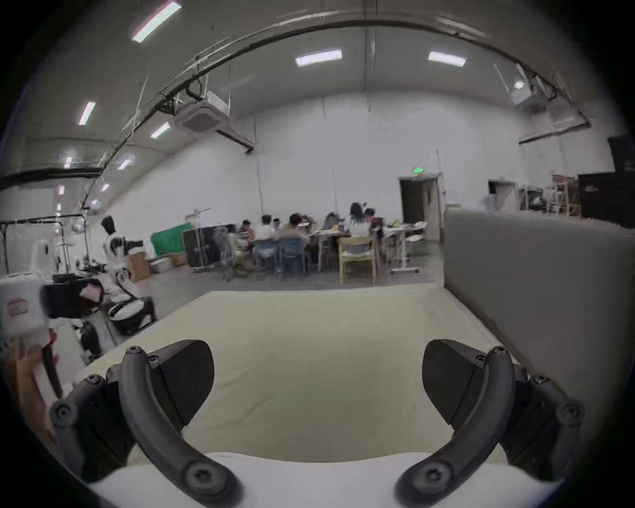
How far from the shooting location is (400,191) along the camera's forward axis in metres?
5.42

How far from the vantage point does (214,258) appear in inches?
209.14

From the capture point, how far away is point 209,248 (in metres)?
5.12

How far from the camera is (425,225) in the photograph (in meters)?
3.91

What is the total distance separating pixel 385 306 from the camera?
1030 mm

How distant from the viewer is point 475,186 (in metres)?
4.82

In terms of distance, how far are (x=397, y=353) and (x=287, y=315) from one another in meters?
0.66

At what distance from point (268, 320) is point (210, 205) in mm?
7331

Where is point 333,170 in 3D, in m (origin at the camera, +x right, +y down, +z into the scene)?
(0.504, -2.680, 5.653)

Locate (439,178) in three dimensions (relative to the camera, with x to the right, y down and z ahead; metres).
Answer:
(4.016, -2.503, 5.074)

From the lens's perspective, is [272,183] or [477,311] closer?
[477,311]

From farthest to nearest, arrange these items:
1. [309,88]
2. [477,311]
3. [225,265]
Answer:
[309,88]
[225,265]
[477,311]

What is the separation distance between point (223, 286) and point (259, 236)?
1.24m

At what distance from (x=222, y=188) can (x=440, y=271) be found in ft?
24.36

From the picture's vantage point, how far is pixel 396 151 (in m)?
5.16

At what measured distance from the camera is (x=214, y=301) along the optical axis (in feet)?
4.54

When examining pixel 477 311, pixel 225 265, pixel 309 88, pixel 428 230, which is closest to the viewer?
pixel 477 311

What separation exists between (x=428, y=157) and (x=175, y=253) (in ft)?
33.63

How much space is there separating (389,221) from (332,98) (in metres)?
4.74

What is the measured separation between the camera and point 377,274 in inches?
126.97

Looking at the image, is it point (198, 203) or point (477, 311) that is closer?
point (477, 311)

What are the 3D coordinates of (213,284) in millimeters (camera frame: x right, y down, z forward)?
(-2266, 655, 3682)

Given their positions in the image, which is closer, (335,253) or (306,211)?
(335,253)
